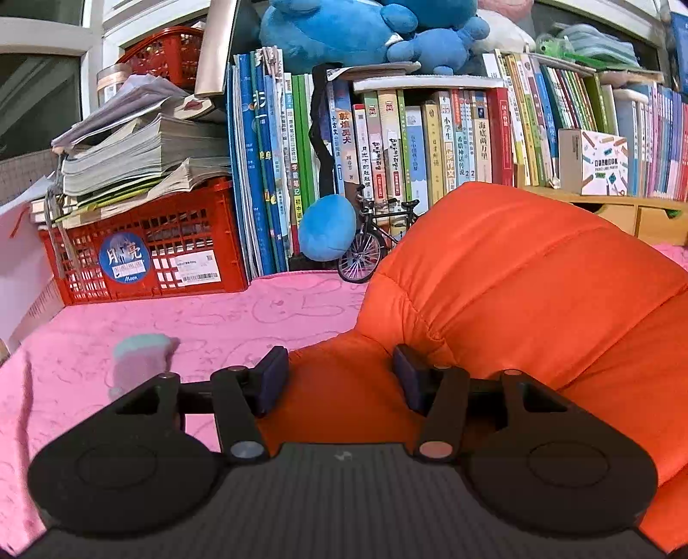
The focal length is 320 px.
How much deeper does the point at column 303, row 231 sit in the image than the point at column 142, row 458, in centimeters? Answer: 29.7
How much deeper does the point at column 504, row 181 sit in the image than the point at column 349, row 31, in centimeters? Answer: 5.9
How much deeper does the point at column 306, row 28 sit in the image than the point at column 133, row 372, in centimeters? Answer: 6.8
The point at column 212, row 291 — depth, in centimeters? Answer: 38.0
